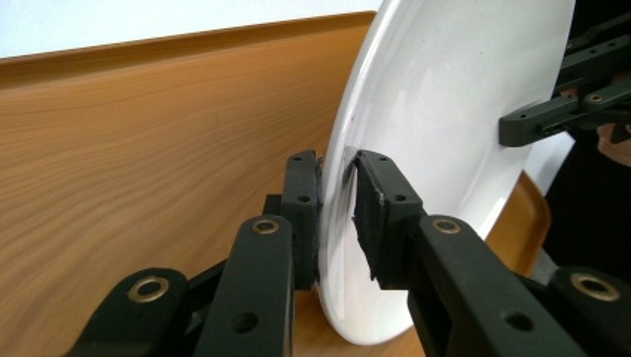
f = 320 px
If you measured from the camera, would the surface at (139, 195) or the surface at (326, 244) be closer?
the surface at (326, 244)
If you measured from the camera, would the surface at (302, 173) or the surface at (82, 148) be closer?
the surface at (302, 173)
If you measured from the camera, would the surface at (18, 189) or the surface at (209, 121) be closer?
the surface at (18, 189)
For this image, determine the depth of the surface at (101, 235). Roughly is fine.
~0.14 metres
